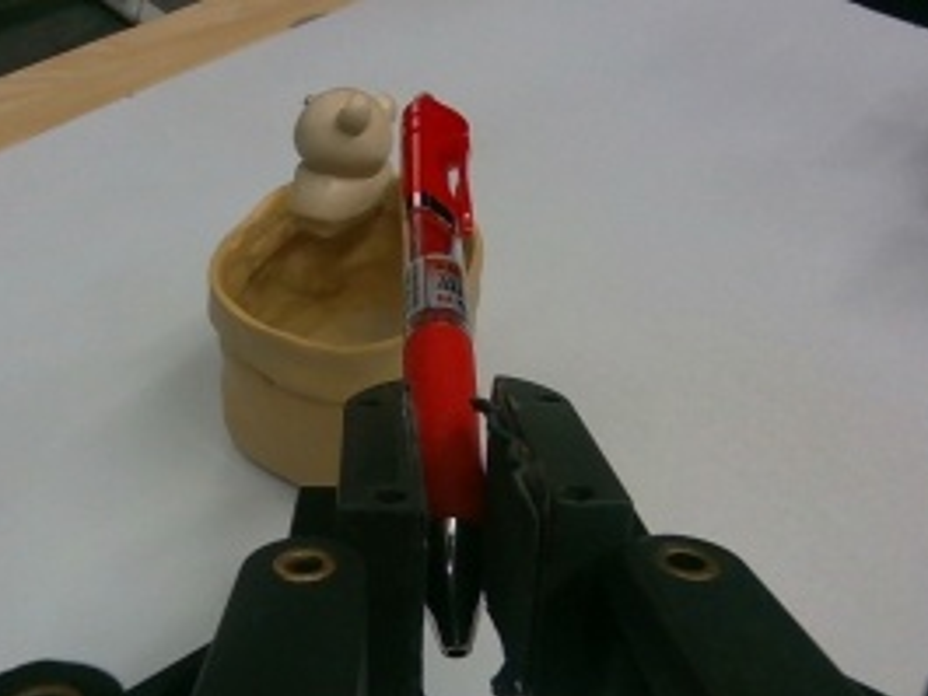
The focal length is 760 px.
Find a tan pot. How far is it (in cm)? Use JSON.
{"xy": [302, 288], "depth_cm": 25.3}
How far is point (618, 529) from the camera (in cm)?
7.7
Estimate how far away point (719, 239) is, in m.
0.34
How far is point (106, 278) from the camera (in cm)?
30.9
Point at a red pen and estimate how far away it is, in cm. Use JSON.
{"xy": [435, 131], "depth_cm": 15.8}
